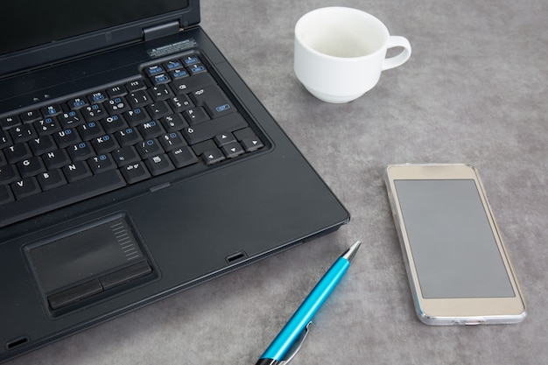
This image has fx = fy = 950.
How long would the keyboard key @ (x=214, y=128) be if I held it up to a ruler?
0.05 m.

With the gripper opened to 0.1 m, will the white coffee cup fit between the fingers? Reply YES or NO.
YES.

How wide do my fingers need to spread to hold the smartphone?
0.07 m.

